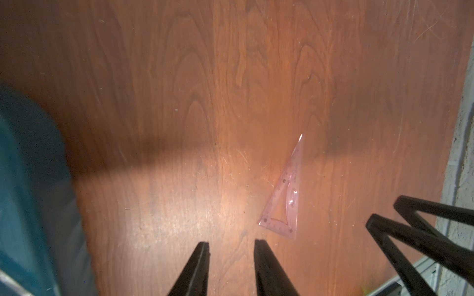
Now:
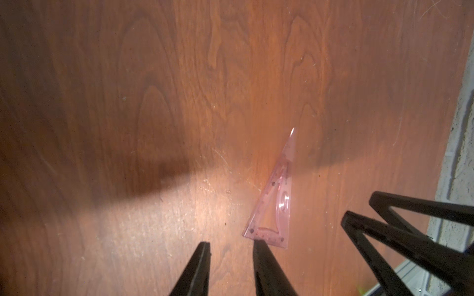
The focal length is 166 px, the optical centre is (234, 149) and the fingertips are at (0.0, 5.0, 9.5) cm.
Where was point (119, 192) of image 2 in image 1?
[167, 179]
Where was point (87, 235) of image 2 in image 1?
[143, 211]
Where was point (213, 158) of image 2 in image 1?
[236, 156]
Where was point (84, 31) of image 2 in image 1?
[154, 62]
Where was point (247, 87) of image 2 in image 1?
[265, 101]
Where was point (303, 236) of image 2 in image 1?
[309, 230]
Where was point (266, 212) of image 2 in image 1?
[277, 205]
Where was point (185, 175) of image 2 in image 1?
[215, 169]
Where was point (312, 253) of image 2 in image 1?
[318, 247]
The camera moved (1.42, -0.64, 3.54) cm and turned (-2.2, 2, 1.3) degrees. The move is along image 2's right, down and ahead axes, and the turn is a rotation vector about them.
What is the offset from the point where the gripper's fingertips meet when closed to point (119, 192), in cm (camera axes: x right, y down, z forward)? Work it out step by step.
In image 1: (167, 179)
Lens distortion: small
With the camera's turn undone = (167, 179) rotated by (2.2, -2, -1.3) degrees = (161, 174)
Disparity in x = 161 - 119 = 42 px
Pixels from centre = 161 - 234 = -73 px
Depth = (focal length * move right - pixels from centre * move ahead) / disparity = (166 * 1.42 - (-73) * 3.54) / 42 = (235.72 - (-258.42)) / 42 = 494.14 / 42 = 11.8 cm
Right of the camera ≈ -8.2 cm
Down from the camera ≈ 2.8 cm
From the fingertips = (right, down, depth) - fingertips = (-8.2, 2.8, 11.8) - (0.0, 5.0, 9.5) = (-8.2, -2.2, 2.3) cm
Would the fingertips close on that exact spot? no
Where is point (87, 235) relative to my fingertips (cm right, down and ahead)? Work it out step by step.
In image 1: (143, 211)
Lens distortion: small
With the camera's turn undone = (143, 211) rotated by (2.2, -2, -1.3) degrees = (138, 207)
Disparity in x = 138 - 87 = 51 px
Pixels from centre = 138 - 234 = -96 px
Depth = (focal length * move right - pixels from centre * move ahead) / disparity = (166 * 1.42 - (-96) * 3.54) / 51 = (235.72 - (-339.84)) / 51 = 575.56 / 51 = 11.3 cm
Right of the camera ≈ -10.0 cm
Down from the camera ≈ 5.5 cm
From the fingertips = (right, down, depth) - fingertips = (-10.0, 5.5, 11.3) - (0.0, 5.0, 9.5) = (-10.0, 0.5, 1.8) cm
Would the fingertips close on that exact spot? no
